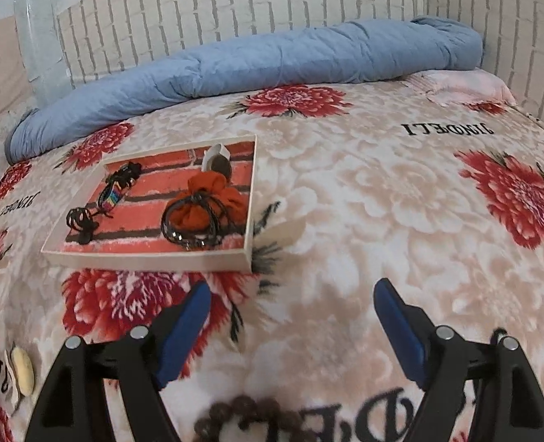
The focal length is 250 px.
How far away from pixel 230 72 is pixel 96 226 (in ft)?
1.825

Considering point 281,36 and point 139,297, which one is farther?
point 281,36

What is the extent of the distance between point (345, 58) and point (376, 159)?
0.460 m

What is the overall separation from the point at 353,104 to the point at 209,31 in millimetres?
795

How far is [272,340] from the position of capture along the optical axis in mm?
206

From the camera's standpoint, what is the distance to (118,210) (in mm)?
355

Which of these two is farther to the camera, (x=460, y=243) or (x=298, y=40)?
(x=298, y=40)

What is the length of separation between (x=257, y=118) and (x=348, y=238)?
353mm

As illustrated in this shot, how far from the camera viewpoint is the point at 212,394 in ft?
0.571

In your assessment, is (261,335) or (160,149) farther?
(160,149)

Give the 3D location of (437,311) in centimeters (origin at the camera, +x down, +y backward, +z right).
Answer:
(8.7, -18.9, 15.2)

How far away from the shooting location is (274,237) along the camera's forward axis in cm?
28.9

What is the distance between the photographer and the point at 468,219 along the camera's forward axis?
10.09 inches

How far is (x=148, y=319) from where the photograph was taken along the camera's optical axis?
0.755 feet

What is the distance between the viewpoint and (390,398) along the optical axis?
146 mm

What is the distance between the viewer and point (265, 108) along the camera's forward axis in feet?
1.849

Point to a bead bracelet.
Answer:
(249, 432)

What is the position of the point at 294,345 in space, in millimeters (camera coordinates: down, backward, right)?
(107, -200, 18)
